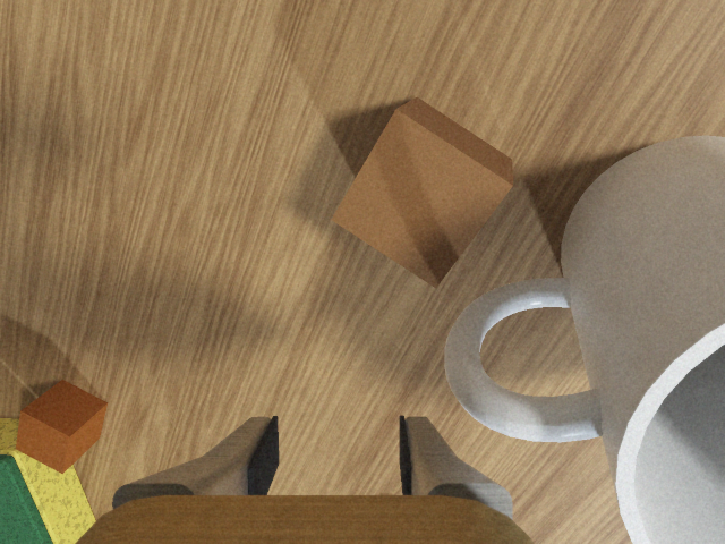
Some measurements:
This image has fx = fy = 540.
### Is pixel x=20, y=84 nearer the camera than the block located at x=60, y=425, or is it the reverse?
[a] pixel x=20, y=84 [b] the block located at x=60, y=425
[a] pixel x=20, y=84

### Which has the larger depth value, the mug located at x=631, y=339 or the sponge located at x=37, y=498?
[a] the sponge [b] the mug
[a] the sponge

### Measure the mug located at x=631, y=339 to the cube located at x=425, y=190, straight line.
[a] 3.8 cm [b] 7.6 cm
[b] 7.6 cm

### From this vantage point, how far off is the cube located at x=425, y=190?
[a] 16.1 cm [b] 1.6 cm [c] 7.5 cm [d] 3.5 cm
[a] 16.1 cm

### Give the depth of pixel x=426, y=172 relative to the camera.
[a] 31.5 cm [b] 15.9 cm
[b] 15.9 cm

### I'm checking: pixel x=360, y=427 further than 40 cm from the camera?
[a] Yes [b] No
[b] No

